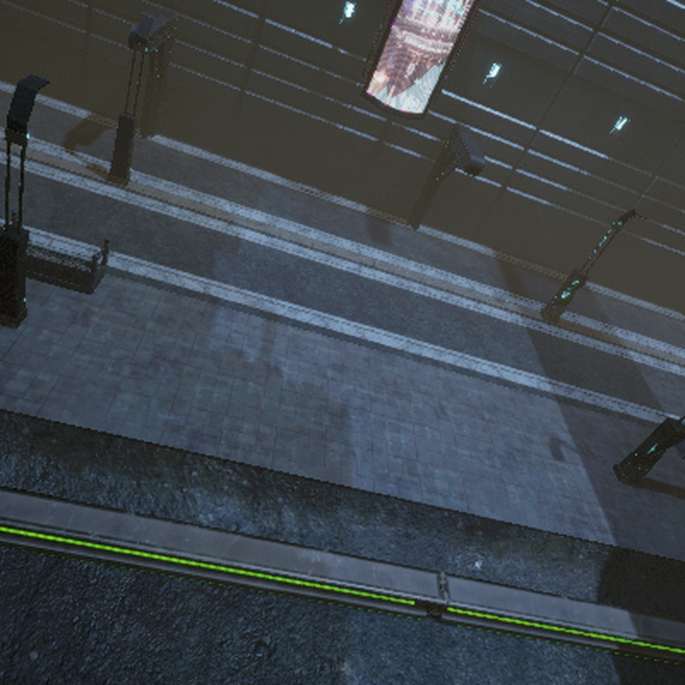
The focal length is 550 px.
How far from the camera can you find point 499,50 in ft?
65.4

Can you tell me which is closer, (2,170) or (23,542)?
(23,542)

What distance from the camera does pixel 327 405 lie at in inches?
583

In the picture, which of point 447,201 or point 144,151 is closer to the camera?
point 144,151

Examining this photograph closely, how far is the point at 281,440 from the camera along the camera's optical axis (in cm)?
1346

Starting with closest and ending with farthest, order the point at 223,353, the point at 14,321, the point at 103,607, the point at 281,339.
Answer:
the point at 103,607 < the point at 14,321 < the point at 223,353 < the point at 281,339

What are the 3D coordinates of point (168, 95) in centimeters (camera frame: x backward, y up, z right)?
(-2123, 1007, -703)

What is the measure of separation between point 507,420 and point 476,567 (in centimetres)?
464

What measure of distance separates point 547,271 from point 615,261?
11.6 ft

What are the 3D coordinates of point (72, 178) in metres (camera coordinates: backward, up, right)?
(-17.89, 5.51, -8.97)

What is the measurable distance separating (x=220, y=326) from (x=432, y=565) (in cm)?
815

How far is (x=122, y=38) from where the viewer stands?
64.4ft

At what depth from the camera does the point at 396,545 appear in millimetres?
13566

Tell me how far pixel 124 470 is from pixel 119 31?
16516mm

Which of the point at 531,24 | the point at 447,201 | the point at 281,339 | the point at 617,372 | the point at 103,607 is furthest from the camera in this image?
the point at 447,201

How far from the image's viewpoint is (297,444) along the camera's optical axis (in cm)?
1355

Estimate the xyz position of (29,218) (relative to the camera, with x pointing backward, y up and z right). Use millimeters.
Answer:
(-15812, 3683, -9081)

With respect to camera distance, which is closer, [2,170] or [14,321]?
[14,321]

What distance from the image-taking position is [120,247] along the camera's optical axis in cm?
1632

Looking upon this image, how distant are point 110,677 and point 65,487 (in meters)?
3.62

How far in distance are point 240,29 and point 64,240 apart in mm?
10402

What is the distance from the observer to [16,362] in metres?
12.4

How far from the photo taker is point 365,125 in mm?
21776
